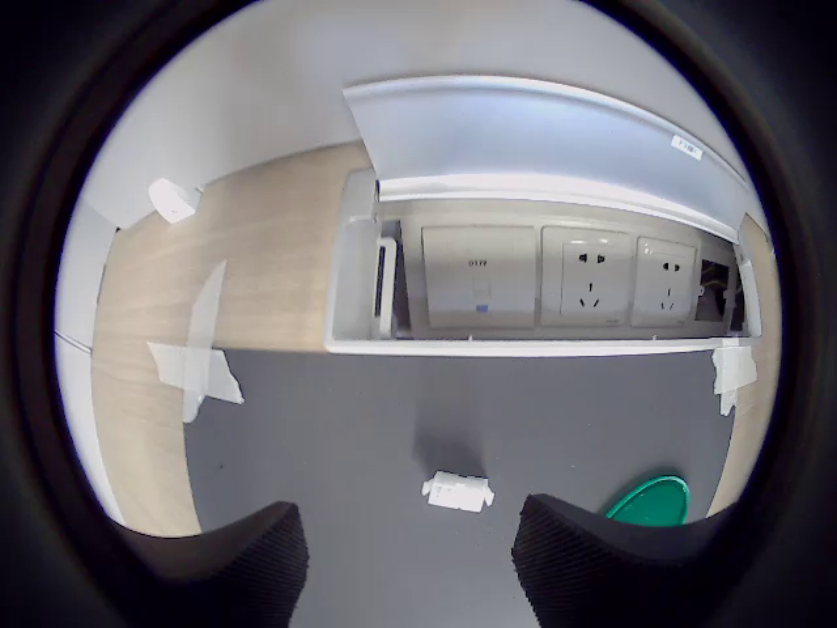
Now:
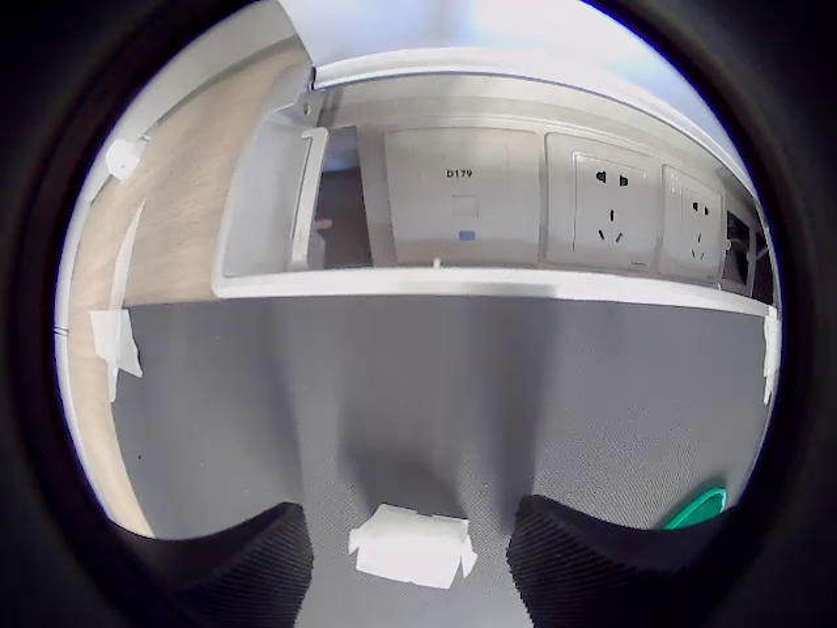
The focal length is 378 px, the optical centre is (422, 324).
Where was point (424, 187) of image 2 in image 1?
[452, 273]
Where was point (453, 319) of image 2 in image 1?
[478, 368]
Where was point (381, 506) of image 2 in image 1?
[437, 472]
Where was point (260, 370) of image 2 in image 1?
[365, 397]
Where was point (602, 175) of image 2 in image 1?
[583, 257]
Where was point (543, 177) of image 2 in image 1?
[538, 262]
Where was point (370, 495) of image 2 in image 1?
[428, 466]
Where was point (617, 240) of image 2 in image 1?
[595, 305]
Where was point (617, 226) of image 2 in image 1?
[595, 295]
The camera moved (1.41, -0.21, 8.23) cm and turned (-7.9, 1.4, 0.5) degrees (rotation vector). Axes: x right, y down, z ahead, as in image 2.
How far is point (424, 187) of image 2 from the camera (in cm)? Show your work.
Same point in image 1: (452, 273)
Lens distortion: too large to triangulate
Depth by eye ≈ 19.3 cm
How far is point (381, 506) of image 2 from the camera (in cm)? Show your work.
Same point in image 1: (437, 472)
Lens distortion: too large to triangulate
Depth by eye ≈ 8.7 cm
